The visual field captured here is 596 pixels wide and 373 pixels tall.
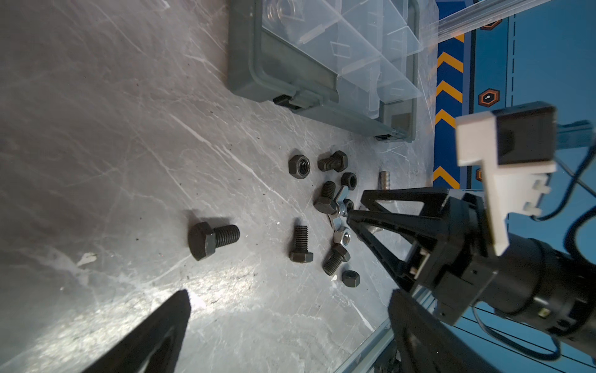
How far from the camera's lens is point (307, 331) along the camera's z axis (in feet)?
0.797

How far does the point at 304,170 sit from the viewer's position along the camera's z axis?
218mm

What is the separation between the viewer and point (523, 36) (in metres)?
0.526

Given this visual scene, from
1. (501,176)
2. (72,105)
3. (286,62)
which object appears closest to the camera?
(72,105)

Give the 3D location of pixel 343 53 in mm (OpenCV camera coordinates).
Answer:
(56, -125, 216)

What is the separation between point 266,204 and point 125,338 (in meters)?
0.136

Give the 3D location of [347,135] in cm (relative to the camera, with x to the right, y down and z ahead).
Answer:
(7.9, -6.1, 28.7)

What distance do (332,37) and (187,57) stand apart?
0.128m

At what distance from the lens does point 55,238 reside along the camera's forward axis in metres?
0.107

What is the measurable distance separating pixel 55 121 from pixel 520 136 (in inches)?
10.22

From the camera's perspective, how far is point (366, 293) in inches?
13.42

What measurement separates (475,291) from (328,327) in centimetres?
18.0

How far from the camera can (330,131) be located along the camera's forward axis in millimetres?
261

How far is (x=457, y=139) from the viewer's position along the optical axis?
143 mm

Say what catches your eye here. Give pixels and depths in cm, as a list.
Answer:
- longer silver screw (384, 180): 35.0 cm

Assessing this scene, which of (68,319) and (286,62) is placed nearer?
(68,319)

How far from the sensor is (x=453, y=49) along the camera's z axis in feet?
2.055

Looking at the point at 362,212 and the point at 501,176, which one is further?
the point at 362,212
